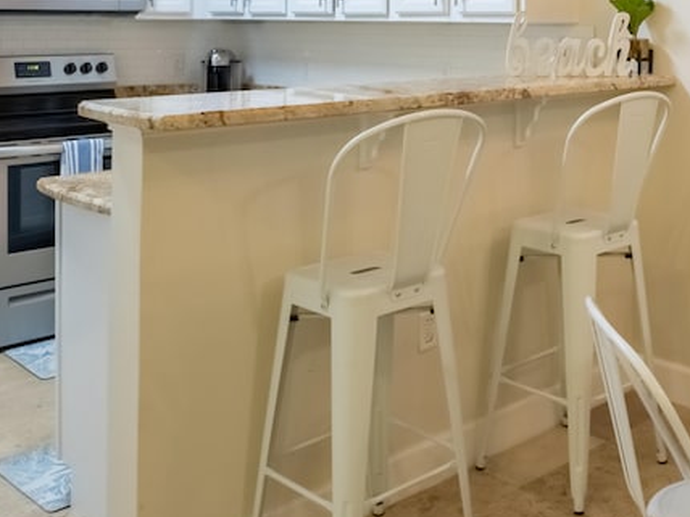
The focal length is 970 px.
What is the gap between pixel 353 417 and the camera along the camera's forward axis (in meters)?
2.07

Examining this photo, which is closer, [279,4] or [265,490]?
[265,490]

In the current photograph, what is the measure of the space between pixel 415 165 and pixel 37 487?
150cm

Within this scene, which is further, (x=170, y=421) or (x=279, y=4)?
(x=279, y=4)

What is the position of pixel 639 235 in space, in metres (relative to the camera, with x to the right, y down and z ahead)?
(0.97, -0.07, 3.25)

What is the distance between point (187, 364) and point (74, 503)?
758 millimetres

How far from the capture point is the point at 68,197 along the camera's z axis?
7.84 feet

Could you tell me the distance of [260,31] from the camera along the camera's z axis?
16.6 ft

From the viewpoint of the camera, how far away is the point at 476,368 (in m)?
3.00

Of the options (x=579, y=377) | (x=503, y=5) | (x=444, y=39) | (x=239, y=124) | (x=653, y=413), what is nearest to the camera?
(x=653, y=413)

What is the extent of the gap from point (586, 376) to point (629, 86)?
106 cm

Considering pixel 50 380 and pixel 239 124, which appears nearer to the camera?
pixel 239 124

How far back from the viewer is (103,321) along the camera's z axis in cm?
240

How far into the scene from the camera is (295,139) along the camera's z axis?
228cm

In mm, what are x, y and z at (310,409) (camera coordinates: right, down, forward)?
(-87, 382, 2444)

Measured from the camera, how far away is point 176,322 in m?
2.09

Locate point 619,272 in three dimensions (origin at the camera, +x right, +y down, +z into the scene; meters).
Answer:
(0.99, 0.05, 3.57)

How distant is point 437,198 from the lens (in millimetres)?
2155

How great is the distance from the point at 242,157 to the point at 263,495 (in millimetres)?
795

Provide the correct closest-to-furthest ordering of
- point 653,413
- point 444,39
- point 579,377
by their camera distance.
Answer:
1. point 653,413
2. point 579,377
3. point 444,39

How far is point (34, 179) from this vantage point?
12.8ft

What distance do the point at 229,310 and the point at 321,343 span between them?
12.8 inches

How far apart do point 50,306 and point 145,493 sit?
212 centimetres
